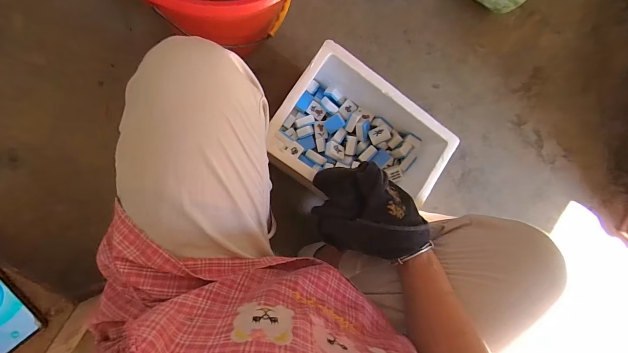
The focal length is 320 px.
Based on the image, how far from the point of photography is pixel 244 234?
38.0 cm

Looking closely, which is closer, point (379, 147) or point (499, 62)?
point (379, 147)

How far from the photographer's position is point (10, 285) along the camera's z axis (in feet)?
1.508

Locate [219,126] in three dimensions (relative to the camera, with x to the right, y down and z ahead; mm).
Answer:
(-99, -52, 321)

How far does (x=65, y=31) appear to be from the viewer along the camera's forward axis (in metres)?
0.627

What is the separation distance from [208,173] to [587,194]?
1089mm

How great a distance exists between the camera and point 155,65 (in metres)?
0.309

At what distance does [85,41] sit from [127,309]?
60.4 cm

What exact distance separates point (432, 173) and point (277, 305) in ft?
1.440

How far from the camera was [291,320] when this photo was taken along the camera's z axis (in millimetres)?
262

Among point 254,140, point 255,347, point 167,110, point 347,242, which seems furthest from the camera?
point 347,242

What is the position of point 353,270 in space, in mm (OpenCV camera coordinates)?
(75, 180, 613)

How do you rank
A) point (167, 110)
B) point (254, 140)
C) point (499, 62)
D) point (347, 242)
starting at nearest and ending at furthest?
point (167, 110) → point (254, 140) → point (347, 242) → point (499, 62)

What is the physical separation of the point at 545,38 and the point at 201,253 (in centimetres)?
109.0

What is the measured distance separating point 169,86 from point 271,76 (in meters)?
0.447

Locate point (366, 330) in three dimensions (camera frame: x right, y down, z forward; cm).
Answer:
(5.4, 16.1, 33.8)

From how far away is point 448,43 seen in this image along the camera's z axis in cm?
83.1

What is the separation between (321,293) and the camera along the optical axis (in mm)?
338

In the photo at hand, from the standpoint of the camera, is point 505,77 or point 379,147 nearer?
point 379,147

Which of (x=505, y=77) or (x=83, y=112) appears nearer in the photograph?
(x=83, y=112)

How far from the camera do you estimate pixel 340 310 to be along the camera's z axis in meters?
0.333

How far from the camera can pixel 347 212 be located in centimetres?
47.7

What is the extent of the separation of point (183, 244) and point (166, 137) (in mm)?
115
